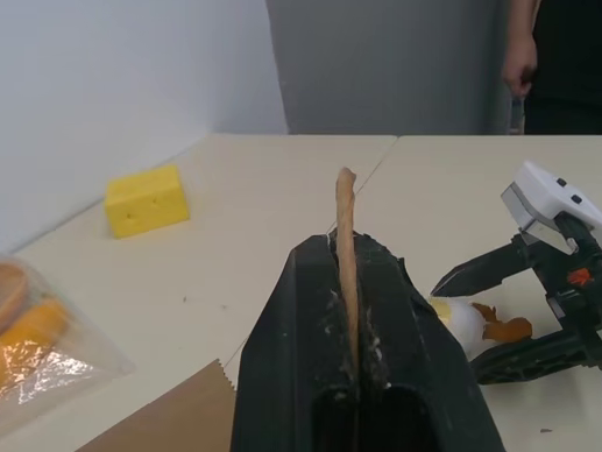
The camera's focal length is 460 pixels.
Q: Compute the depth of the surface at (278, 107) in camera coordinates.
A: about 1.124 meters
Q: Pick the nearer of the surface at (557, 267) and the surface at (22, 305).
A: the surface at (557, 267)
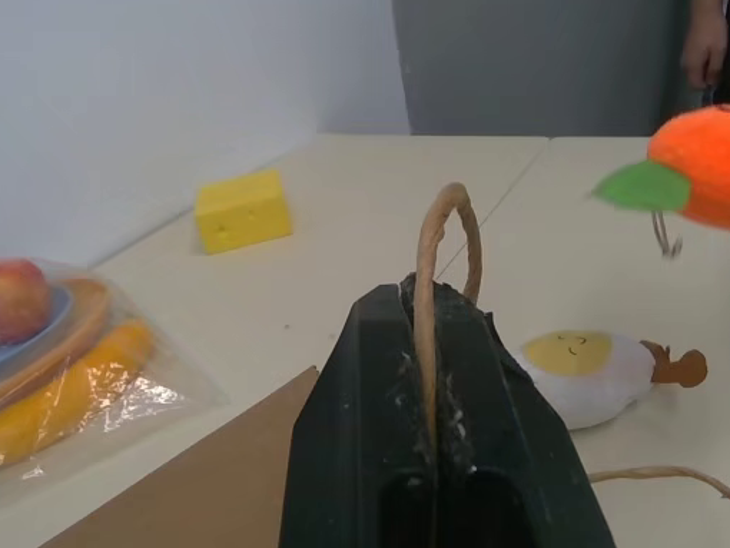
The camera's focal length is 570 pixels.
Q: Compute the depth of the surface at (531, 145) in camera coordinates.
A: about 0.720 meters
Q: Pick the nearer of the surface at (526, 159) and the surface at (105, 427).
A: the surface at (105, 427)
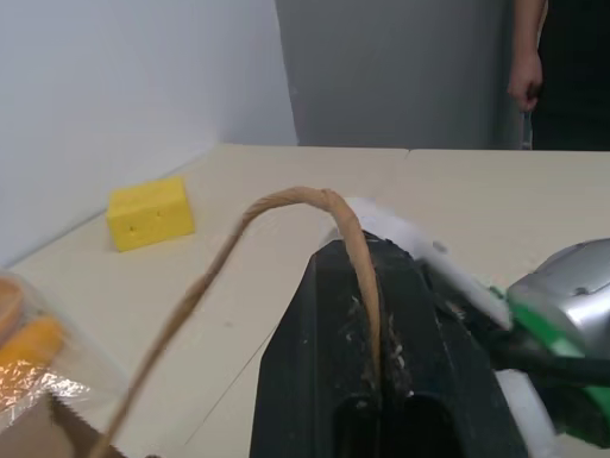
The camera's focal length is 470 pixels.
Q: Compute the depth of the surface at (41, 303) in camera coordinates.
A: about 0.464 meters
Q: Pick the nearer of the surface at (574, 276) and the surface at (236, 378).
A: the surface at (574, 276)
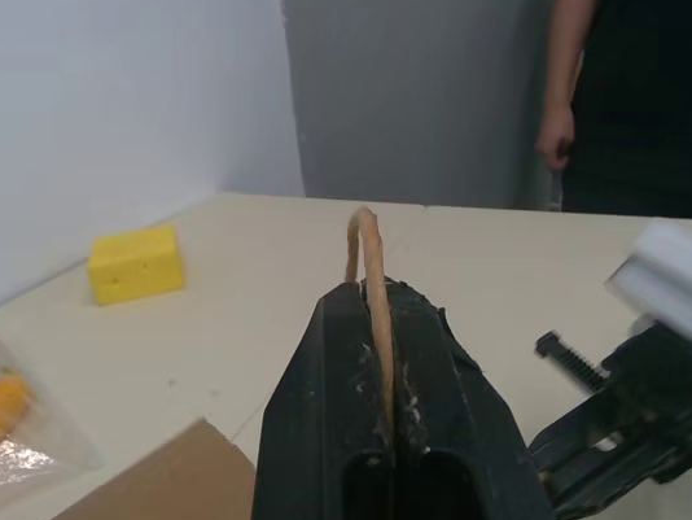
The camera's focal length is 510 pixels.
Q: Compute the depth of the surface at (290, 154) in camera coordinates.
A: about 1.110 meters
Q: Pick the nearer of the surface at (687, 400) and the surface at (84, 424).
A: the surface at (687, 400)
